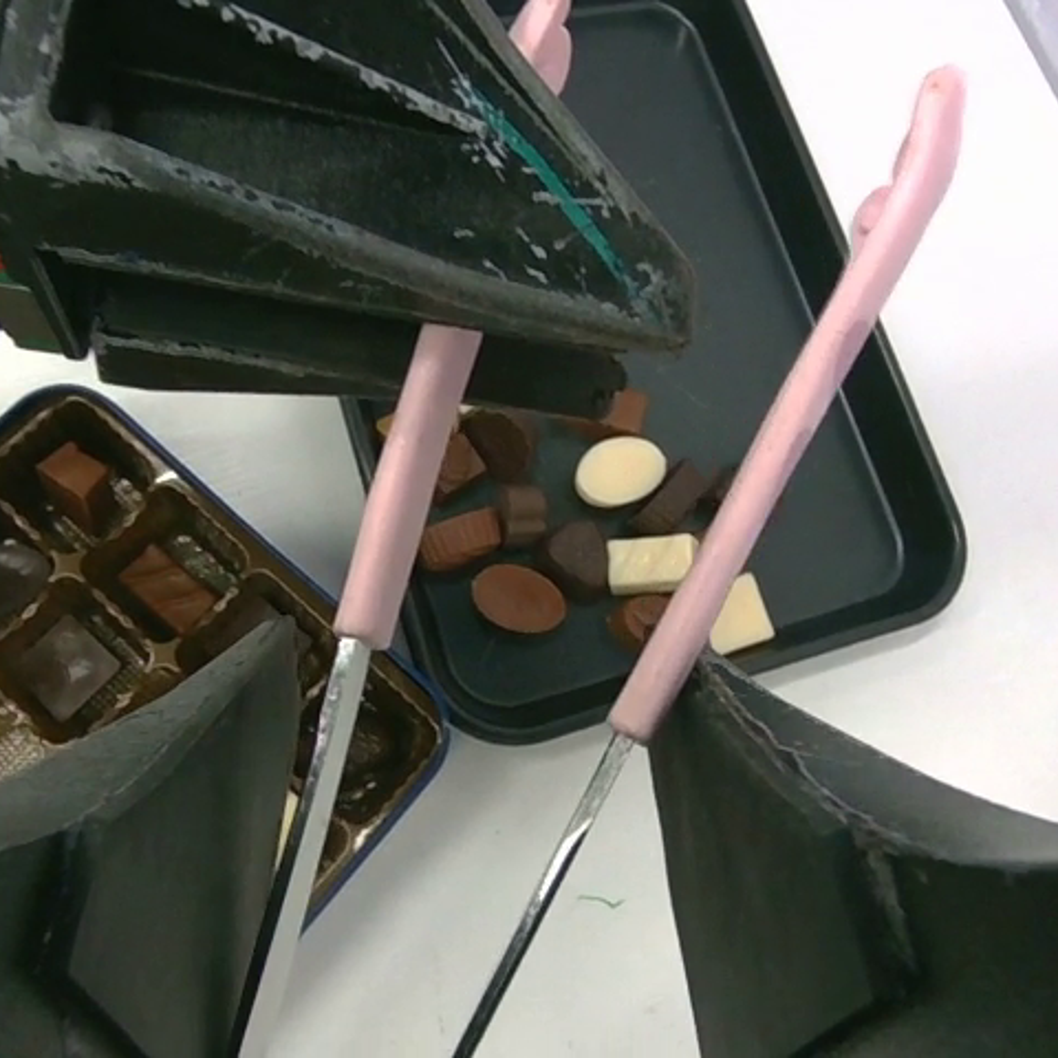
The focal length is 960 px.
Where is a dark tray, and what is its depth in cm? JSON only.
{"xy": [673, 93], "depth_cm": 46.4}
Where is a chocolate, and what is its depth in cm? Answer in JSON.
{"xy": [519, 600], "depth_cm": 36.4}
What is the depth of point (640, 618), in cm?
37.3
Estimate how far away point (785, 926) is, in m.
0.081
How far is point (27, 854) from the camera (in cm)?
6.2
